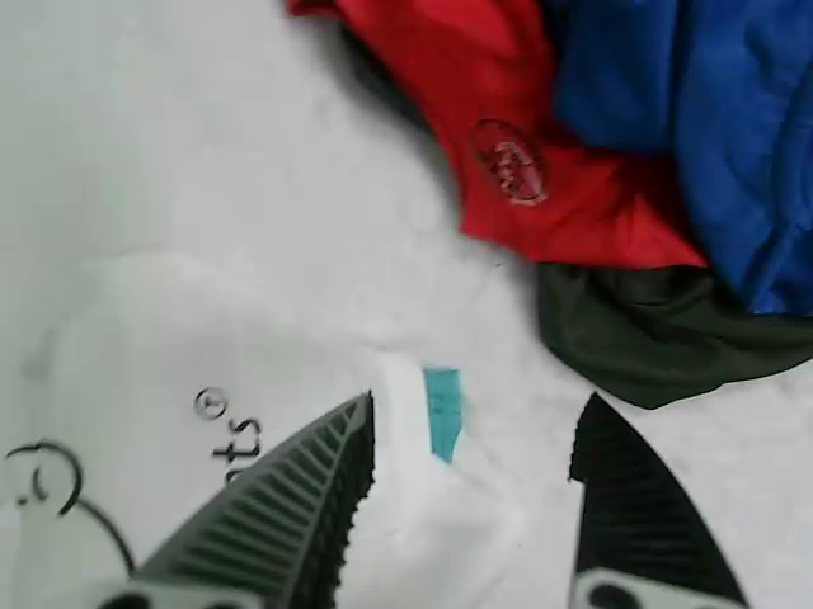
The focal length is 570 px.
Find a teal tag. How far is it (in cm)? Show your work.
Pixel: (443, 407)
Opposite edges: (441, 367), (451, 463)
Apparent size = √((451 − 441)² + (463 − 367)²) = 97 px
Real size ≈ 4.0 cm
Depth = focal length × real size ÷ apparent size = 570 × 4.0 ÷ 97 = 23.5 cm
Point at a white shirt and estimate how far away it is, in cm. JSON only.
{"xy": [153, 344], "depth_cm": 27.2}
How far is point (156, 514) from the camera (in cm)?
27.3
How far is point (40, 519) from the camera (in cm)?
28.9
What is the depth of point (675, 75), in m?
0.16
